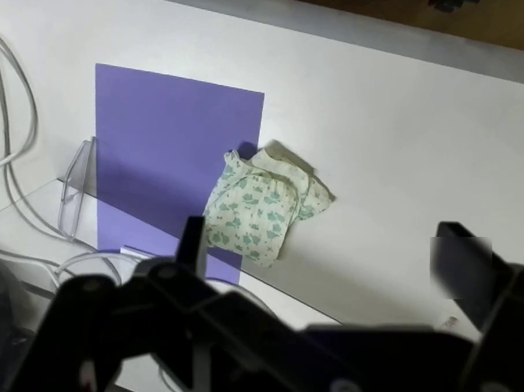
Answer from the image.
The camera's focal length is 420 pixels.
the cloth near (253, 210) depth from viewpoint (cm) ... 60.9
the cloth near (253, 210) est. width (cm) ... 12.9
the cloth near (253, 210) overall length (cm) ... 19.3
